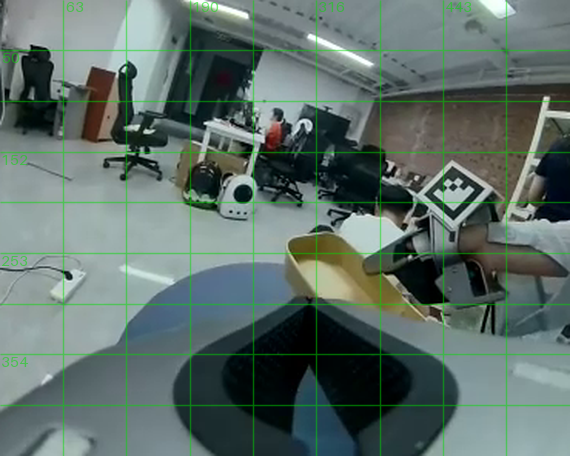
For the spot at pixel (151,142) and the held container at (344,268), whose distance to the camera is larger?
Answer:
The spot at pixel (151,142).
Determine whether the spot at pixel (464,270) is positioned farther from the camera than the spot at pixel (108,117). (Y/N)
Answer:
N.
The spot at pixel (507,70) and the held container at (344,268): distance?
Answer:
3.47m.
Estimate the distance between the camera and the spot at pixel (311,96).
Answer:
4.38m.
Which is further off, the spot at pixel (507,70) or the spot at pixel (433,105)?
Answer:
The spot at pixel (433,105).
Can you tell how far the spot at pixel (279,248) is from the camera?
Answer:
1.91m.
